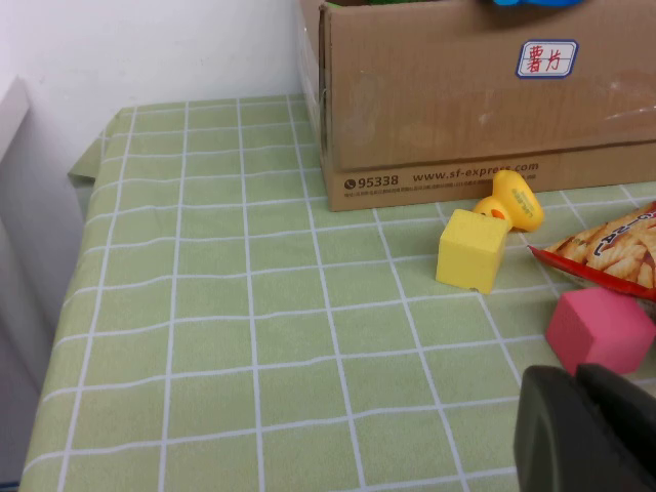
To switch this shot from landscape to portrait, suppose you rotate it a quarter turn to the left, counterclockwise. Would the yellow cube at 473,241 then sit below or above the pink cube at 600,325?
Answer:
Below.
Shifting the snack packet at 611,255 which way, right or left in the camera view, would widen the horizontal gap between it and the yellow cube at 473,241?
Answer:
Right.
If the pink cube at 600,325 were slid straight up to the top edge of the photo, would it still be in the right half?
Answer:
Yes.
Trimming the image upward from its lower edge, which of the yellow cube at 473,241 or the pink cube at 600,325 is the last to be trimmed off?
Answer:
The yellow cube.
